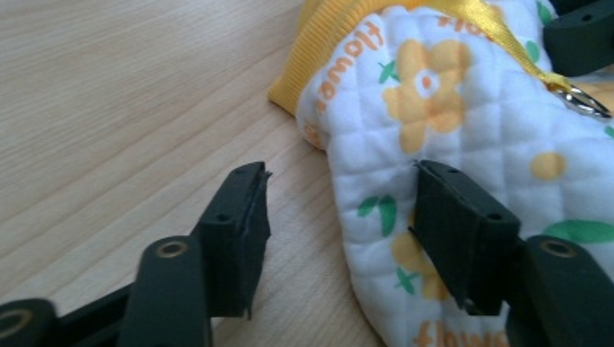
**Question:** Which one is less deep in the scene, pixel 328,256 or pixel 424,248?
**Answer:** pixel 424,248

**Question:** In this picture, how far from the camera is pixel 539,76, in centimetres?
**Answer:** 10.8

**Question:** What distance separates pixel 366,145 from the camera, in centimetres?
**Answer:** 10.0

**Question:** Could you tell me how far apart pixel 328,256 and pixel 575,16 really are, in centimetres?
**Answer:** 11.9

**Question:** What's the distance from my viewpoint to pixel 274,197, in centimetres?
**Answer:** 12.6

